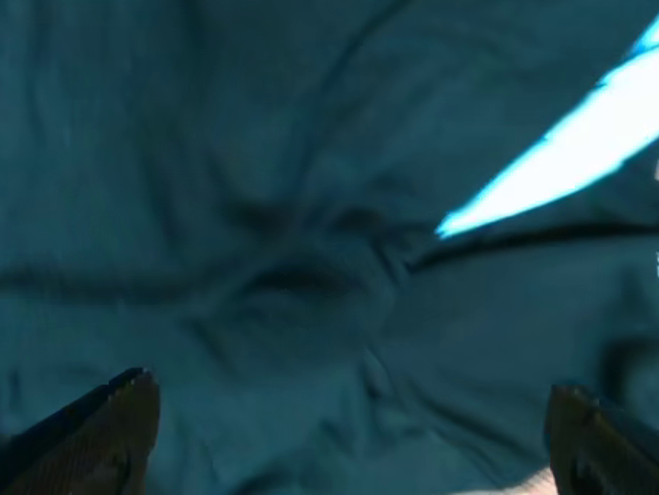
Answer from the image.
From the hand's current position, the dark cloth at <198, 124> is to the left.
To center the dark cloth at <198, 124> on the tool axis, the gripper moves 5.7 cm to the left and 2.4 cm up.
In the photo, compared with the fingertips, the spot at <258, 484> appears lower.
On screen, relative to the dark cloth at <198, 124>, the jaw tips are lower.
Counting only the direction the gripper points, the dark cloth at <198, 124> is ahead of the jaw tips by 10.7 cm.
